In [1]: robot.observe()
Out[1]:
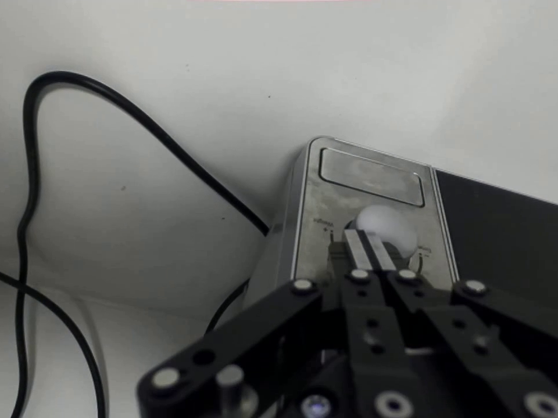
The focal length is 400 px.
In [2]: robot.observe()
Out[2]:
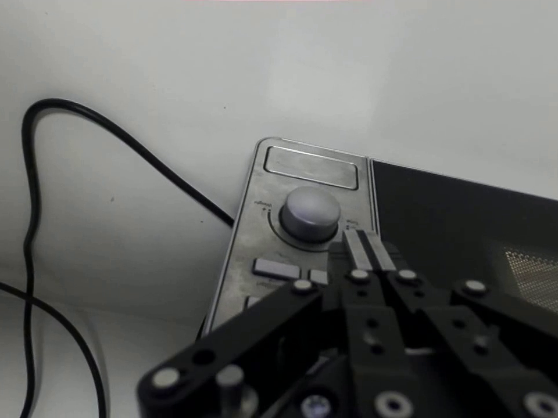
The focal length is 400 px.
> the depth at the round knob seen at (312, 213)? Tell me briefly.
Somewhere near 8.2 inches.
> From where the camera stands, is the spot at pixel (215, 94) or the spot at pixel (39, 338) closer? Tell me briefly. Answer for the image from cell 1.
I'd say the spot at pixel (215, 94).
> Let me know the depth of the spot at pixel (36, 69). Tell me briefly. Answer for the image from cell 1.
It's about 9.6 inches away.
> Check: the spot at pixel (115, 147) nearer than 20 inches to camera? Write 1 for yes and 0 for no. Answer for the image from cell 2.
1
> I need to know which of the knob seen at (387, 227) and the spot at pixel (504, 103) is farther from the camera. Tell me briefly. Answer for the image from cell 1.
The spot at pixel (504, 103), I'd say.
